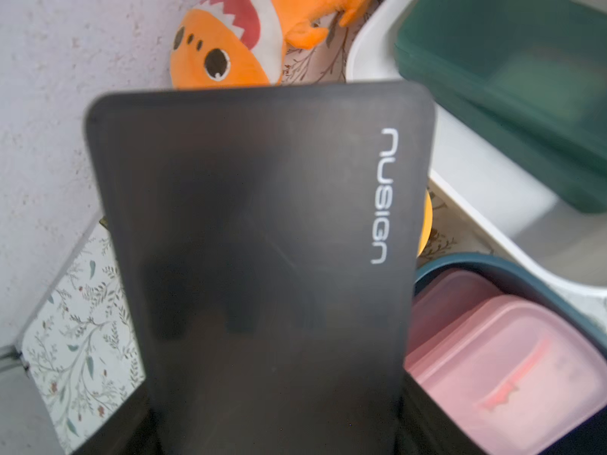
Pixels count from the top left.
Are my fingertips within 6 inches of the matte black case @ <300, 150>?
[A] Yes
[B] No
A
